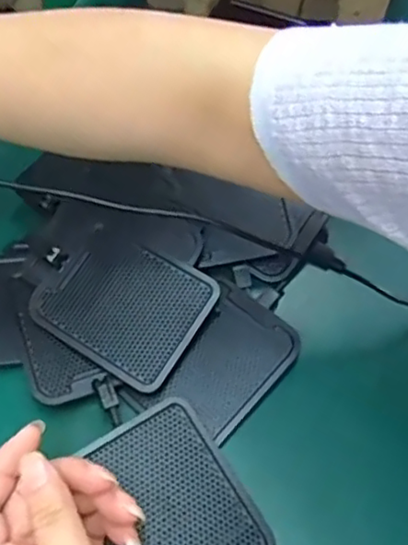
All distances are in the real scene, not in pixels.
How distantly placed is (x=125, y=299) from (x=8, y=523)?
0.149 metres

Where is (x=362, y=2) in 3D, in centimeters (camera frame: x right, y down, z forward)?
(12.5, -21.4, 51.2)

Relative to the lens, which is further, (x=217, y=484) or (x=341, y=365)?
(x=341, y=365)

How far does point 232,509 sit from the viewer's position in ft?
1.139

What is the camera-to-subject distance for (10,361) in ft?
1.254

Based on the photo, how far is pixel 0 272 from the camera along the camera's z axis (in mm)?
414

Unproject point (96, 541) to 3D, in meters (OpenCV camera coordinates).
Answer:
(-0.052, 0.128, 0.311)

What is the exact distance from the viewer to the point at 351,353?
44.3 centimetres

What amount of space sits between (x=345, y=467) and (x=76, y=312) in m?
0.213

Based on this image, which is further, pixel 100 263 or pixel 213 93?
pixel 100 263

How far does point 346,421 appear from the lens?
1.481 feet

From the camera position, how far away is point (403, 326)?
0.425 metres

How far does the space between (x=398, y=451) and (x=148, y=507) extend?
188 mm

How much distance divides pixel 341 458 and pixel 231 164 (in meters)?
0.240

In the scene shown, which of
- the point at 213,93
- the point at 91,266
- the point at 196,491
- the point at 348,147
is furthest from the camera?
the point at 91,266

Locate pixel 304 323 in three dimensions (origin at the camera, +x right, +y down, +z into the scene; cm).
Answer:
(6.8, 3.4, 44.6)

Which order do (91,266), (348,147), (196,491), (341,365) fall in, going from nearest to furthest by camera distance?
(348,147) < (196,491) < (91,266) < (341,365)

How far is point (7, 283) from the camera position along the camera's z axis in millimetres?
407

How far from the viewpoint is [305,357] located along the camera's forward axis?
0.450 meters

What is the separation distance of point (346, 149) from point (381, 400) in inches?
9.09

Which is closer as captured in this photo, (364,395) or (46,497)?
(46,497)

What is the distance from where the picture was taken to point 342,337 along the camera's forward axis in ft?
1.452

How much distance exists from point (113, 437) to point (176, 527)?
5.6 cm
